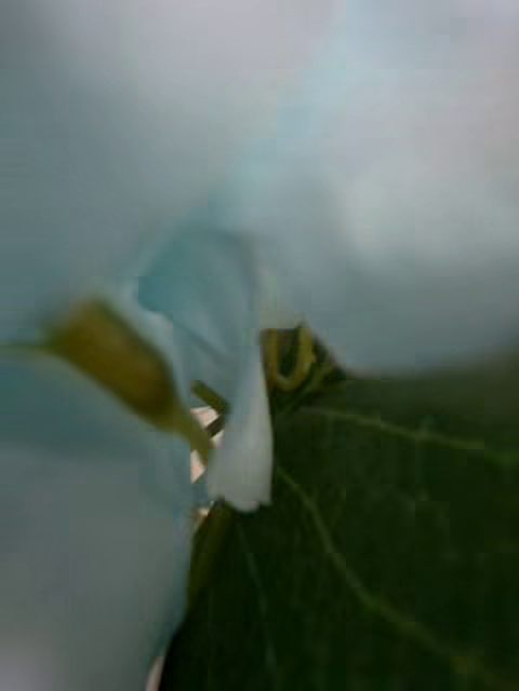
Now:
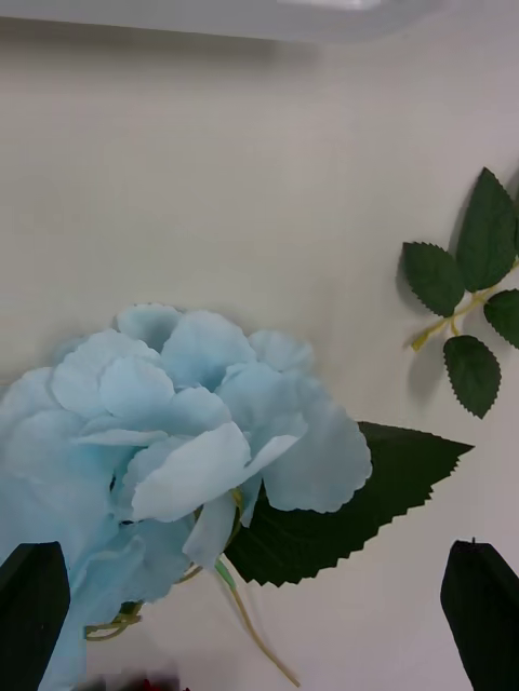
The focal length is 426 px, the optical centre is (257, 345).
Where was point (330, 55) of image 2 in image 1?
out of view
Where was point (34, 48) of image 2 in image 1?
out of view
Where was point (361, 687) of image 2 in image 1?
out of view
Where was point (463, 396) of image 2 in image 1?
out of view
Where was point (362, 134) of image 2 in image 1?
out of view
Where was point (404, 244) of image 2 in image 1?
out of view
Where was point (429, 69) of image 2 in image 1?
out of view
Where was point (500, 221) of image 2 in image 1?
out of view
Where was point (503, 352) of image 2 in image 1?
out of view
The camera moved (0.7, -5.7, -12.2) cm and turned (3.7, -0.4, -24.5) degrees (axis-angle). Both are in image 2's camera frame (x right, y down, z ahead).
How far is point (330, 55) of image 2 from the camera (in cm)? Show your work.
Same point in image 1: out of view, so can't triangulate
Estimated depth ≈ 16.2 cm
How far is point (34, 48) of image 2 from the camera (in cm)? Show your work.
Same point in image 1: out of view, so can't triangulate
Estimated depth ≈ 13.1 cm
